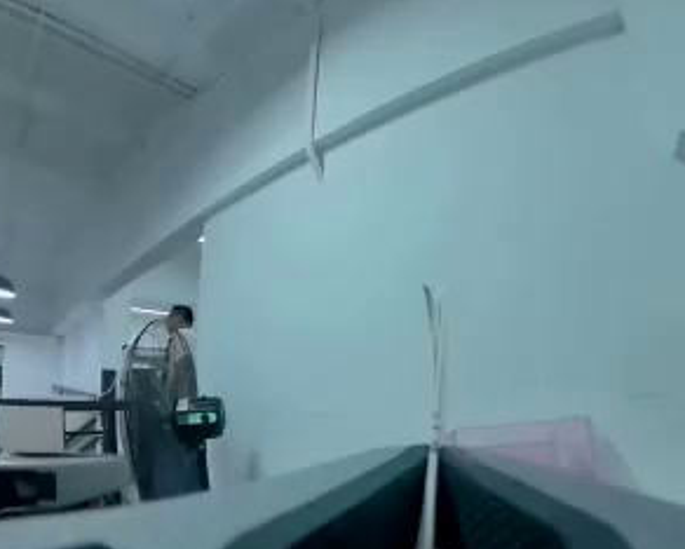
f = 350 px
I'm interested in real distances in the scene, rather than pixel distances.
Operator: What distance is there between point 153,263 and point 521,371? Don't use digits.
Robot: two hundred ninety centimetres
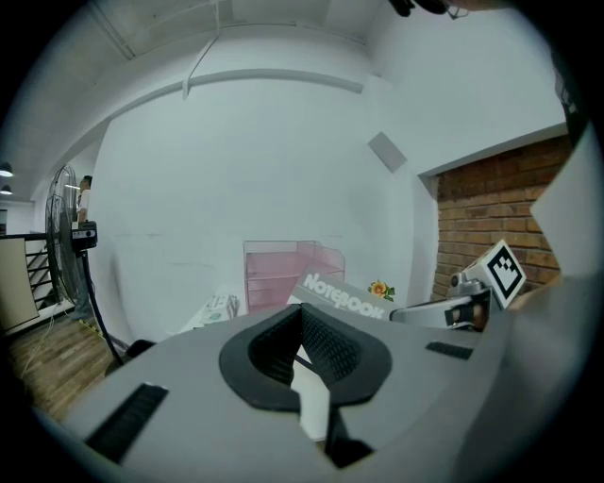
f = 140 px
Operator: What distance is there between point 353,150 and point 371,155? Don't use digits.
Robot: twelve centimetres
